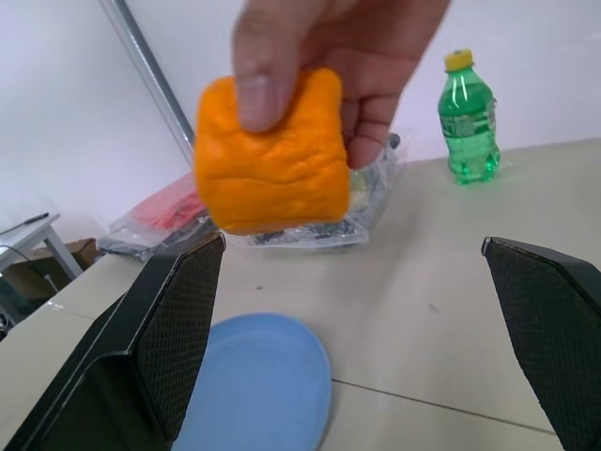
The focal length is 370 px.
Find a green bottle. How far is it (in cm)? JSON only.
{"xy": [468, 118], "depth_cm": 46.7}
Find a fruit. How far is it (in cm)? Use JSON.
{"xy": [270, 154], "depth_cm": 12.6}
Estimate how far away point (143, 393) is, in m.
0.061
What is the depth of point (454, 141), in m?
0.487
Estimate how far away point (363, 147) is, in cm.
19.2
